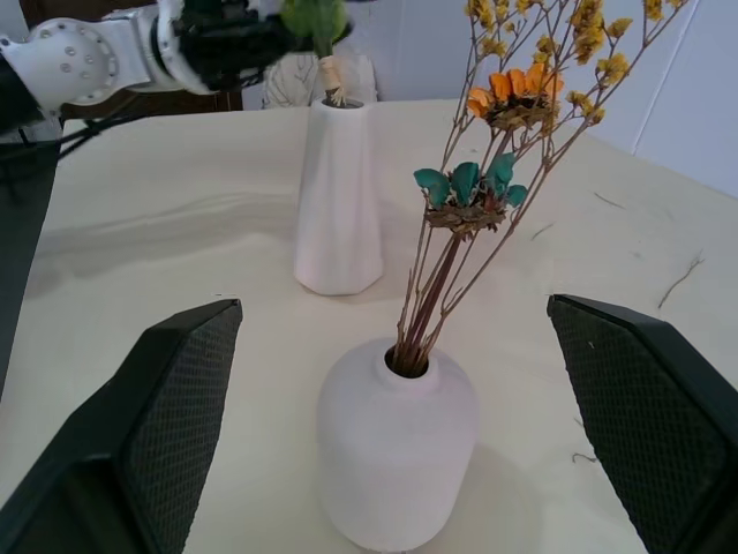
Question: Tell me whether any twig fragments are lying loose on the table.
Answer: Yes, a few are

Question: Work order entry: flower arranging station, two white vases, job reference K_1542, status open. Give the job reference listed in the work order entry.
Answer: The job reference is K_1542.

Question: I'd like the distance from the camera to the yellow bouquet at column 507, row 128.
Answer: 18.4 centimeters

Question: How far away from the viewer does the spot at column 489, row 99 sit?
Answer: 17.8 centimeters

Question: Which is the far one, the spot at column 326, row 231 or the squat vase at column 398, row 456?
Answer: The spot at column 326, row 231

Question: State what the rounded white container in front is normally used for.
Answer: Holding and displaying flowers

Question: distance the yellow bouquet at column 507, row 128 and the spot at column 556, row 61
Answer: 3.1 centimeters

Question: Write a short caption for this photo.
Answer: Robot arms working around dried flowers and white vases

